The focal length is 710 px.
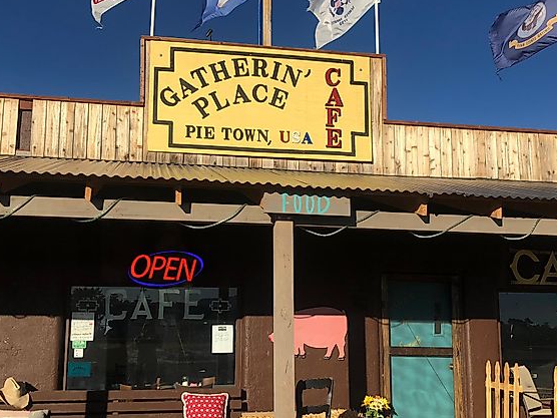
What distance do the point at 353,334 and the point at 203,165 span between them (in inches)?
119

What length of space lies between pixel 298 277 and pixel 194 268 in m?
1.32

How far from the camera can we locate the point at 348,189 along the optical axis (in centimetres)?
671

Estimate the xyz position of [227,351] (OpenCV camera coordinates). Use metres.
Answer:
(-0.63, 1.78, 8.86)

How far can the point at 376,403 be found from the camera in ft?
28.6

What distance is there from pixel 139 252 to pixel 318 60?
3.20 meters

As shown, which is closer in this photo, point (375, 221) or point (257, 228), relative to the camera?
point (375, 221)

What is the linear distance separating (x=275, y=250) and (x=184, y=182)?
1047 mm

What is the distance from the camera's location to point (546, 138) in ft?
30.6

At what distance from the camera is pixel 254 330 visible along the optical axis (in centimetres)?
886

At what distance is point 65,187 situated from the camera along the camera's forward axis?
24.0 feet

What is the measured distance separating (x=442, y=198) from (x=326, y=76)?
8.00ft

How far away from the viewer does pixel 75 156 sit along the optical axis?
8.05m

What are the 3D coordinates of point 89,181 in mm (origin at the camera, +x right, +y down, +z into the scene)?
(-1682, -240, 6396)

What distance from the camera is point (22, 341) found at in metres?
8.36

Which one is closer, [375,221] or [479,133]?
[375,221]

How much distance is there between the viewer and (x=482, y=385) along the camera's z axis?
30.6 feet

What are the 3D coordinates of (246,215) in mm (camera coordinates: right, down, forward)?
(-295, 57, 6679)

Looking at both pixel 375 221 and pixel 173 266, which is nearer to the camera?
pixel 375 221

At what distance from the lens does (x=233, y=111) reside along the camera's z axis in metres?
8.26

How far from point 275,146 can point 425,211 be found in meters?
2.10
